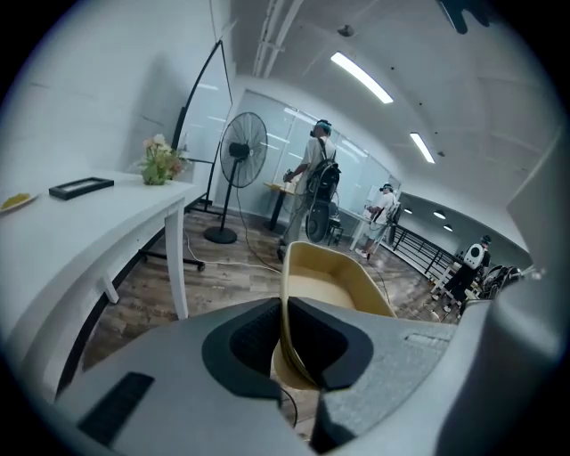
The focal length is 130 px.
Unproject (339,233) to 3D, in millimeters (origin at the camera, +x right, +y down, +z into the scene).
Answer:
(1265, 79, 2983)

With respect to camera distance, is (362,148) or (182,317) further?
(362,148)

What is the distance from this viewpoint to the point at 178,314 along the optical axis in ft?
1.908

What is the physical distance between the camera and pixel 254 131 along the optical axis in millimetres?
1252

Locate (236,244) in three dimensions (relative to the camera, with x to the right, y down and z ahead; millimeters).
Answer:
(-601, 176, 1619)

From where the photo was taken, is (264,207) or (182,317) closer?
(182,317)

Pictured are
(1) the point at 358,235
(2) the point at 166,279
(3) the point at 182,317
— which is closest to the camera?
(3) the point at 182,317

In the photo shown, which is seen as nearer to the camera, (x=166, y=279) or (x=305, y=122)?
(x=166, y=279)

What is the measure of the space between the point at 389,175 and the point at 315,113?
311.5 centimetres

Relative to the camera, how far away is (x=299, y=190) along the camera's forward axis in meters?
1.510

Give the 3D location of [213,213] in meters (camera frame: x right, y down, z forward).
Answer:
(-1.167, -0.279, 2.047)

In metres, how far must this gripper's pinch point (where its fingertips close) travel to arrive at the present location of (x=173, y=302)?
1.034

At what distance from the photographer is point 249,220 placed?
2534 mm

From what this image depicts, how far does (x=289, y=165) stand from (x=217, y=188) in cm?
158.5

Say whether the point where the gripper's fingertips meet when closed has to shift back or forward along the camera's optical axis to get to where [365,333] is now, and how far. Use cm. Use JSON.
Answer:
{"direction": "back", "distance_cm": 5.7}

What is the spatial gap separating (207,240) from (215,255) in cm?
29.1

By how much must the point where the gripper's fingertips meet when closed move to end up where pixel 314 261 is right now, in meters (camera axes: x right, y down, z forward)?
(0.034, -0.010, 0.073)

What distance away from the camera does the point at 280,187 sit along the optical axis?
204.5 cm

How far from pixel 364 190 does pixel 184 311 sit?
14.666ft

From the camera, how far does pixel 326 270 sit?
18.7cm

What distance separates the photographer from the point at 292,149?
8.588 feet

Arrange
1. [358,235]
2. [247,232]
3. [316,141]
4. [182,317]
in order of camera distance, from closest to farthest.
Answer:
[182,317], [316,141], [247,232], [358,235]

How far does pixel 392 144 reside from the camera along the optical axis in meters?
3.158

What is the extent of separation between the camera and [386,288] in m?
1.772

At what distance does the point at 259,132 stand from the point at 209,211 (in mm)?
1431

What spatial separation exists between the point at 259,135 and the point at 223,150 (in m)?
0.428

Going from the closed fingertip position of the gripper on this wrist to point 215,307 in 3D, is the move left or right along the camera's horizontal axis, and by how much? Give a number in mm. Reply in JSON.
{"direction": "left", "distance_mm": 479}
